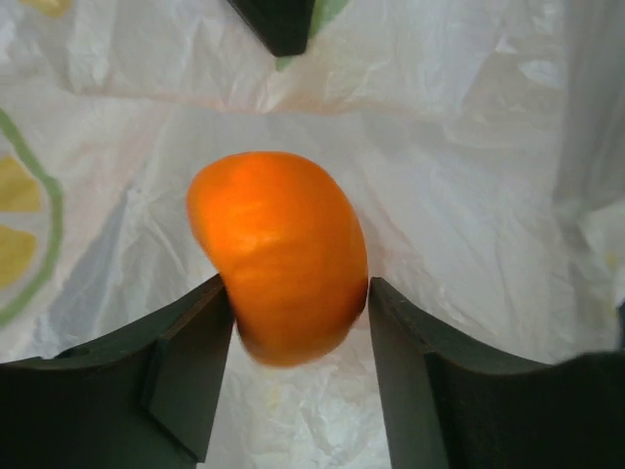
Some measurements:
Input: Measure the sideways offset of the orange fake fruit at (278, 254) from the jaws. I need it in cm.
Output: left by 0.5 cm
